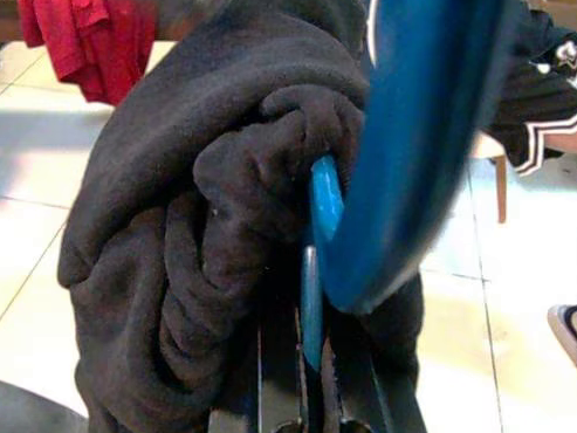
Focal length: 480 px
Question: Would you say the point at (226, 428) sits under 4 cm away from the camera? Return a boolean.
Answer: false

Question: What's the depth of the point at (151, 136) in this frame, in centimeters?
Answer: 8.4

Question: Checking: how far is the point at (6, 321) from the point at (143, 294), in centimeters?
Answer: 118.1

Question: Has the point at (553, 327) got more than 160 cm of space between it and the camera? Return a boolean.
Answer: false

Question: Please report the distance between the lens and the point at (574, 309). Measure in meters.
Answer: 1.056

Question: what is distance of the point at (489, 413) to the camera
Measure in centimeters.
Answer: 93.1

